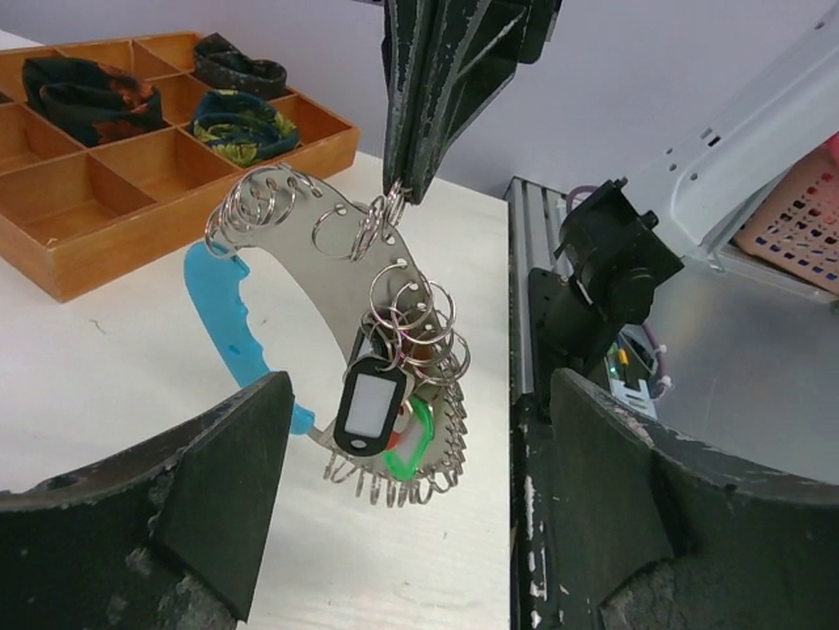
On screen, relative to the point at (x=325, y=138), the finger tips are lower.
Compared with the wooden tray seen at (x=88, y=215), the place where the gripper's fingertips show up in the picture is lower.
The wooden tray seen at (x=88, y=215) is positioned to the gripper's left.
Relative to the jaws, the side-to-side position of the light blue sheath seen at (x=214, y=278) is 3.5 in left.
